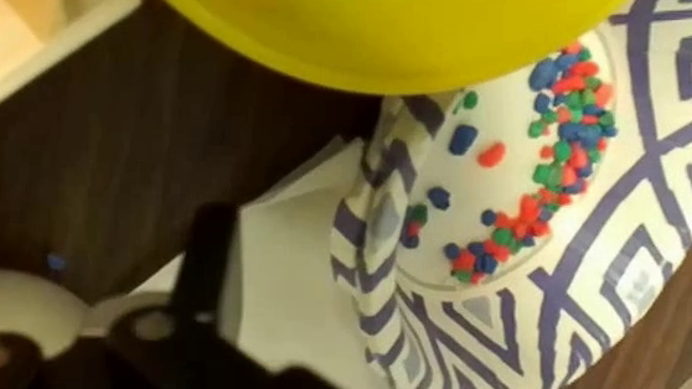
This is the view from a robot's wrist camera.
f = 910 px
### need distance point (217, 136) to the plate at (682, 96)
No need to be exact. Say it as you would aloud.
one hundred fifty-three millimetres

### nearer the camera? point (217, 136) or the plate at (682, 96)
point (217, 136)

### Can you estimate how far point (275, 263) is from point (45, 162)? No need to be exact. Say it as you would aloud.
seventy-seven millimetres

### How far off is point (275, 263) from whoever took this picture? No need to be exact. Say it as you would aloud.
two hundred sixty-four millimetres

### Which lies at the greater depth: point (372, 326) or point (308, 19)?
point (372, 326)

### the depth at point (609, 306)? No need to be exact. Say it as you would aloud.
three hundred nine millimetres

